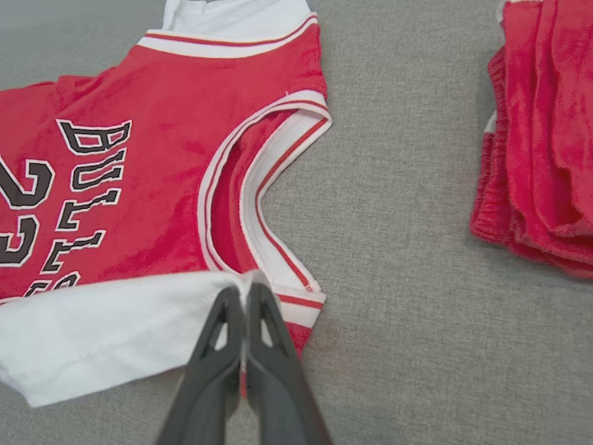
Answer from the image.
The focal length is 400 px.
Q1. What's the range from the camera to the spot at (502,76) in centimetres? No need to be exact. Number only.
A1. 20

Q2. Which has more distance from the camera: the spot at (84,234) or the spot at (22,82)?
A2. spot at (22,82)

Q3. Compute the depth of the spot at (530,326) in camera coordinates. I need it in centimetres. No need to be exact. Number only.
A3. 18

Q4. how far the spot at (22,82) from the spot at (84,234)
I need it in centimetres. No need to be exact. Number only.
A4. 26

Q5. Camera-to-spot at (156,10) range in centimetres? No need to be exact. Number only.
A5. 38

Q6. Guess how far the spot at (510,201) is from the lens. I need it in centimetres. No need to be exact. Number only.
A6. 16

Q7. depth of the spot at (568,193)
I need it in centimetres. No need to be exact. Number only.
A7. 16

